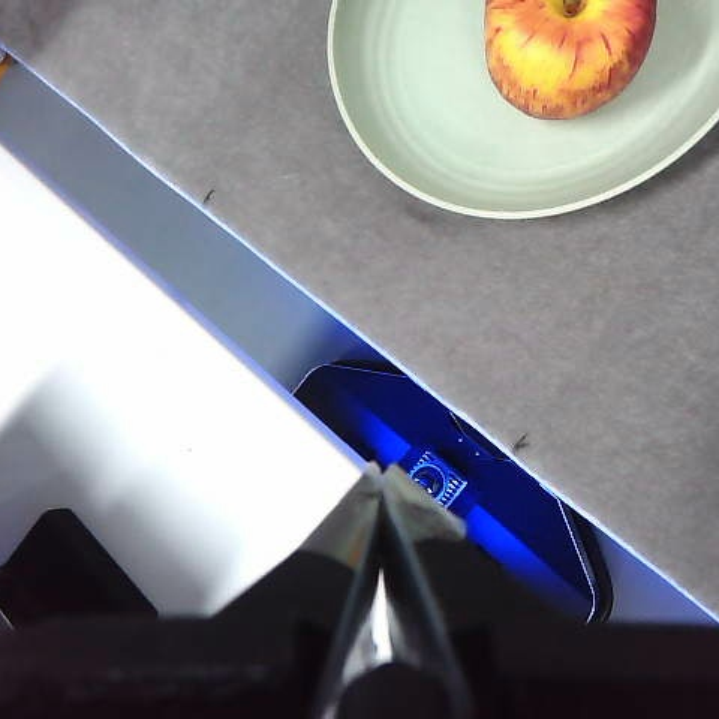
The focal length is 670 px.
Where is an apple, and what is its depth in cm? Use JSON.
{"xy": [562, 56], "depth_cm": 26.1}
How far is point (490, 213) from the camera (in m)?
0.314
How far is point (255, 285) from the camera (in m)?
1.216
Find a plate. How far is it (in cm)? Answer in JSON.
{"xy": [423, 111], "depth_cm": 34.2}
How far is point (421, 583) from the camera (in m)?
0.089
